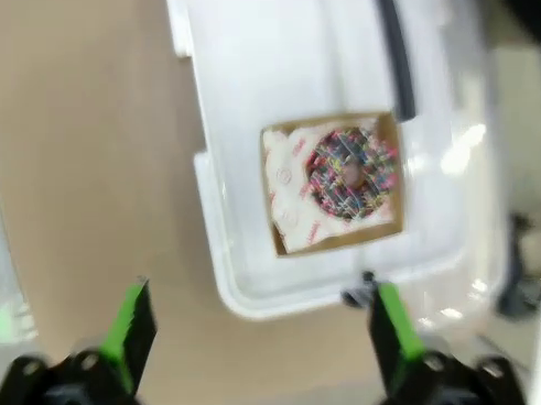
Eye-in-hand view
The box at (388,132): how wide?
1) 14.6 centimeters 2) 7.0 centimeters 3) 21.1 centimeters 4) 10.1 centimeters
1)
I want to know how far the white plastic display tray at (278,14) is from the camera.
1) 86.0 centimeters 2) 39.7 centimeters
2)
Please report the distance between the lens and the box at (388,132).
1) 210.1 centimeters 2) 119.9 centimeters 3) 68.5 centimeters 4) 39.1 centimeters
4)
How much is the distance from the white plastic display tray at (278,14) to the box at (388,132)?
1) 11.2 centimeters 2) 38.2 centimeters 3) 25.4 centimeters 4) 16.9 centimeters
4)
